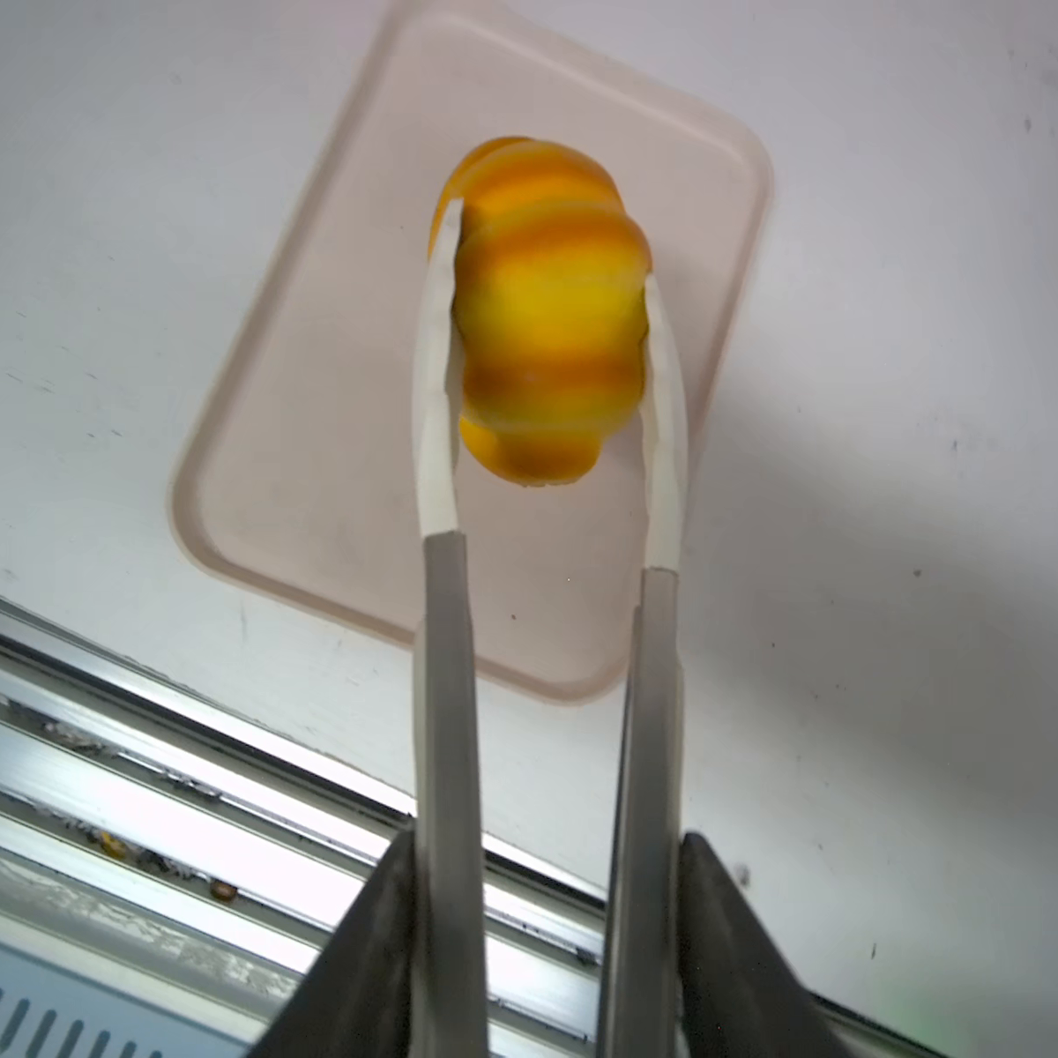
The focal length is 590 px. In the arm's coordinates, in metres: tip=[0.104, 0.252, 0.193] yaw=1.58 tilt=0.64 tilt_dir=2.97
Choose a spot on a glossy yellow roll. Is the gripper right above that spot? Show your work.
Glossy yellow roll: at (547, 302)
Where the gripper would land: (489, 711)
Gap right in the picture: about 0.003 m
Gap up in the picture: about 0.101 m
Picture right, in the arm's axes = (cos(yaw), sin(yaw)) = (cos(1.58), sin(1.58)) = (-0.009, 1.000)
Picture up, in the arm's axes = (-sin(yaw), cos(yaw)) = (-1.000, -0.009)
Move = gap right * picture right + gap up * picture up = 0.003 * (-0.009, 1.000) + 0.101 * (-1.000, -0.009) = (-0.101, 0.002) m
Target = tip + move = (0.104, 0.252) + (-0.101, 0.002) = (0.003, 0.254) m
Length of the move = sqrt((-0.101)^2 + 0.002^2) = 0.101 m
Lined up (within 0.02 m)? 0.101 >= 0.02, so no
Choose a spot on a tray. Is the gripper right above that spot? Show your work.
Tray: at (311, 411)
Where the gripper would land: (489, 711)
Gap right in the picture: about -0.088 m
Gap up in the picture: about 0.130 m
Picture right, in the arm's axes = (cos(yaw), sin(yaw)) = (cos(1.58), sin(1.58)) = (-0.009, 1.000)
Picture up, in the arm's axes = (-sin(yaw), cos(yaw)) = (-1.000, -0.009)
Move = gap right * picture right + gap up * picture up = -0.088 * (-0.009, 1.000) + 0.130 * (-1.000, -0.009) = (-0.129, -0.089) m
Target = tip + move = (0.104, 0.252) + (-0.129, -0.089) = (-0.025, 0.163) m
Length of the move = sqrt((-0.129)^2 + (-0.089)^2) = 0.157 m
Lined up (within 0.02 m)? 0.157 >= 0.02, so no
